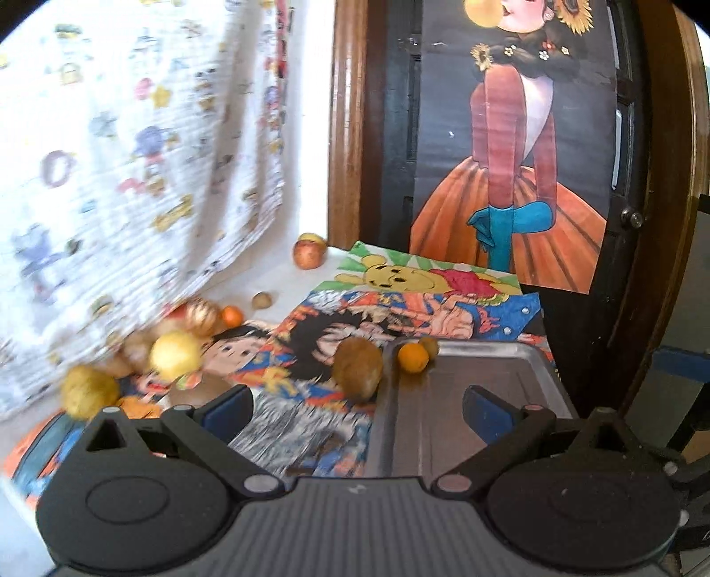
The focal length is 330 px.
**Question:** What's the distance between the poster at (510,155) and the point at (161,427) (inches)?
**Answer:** 36.4 in

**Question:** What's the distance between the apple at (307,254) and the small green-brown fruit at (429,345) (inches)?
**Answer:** 13.9 in

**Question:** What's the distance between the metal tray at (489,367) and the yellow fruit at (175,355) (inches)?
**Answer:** 13.6 in

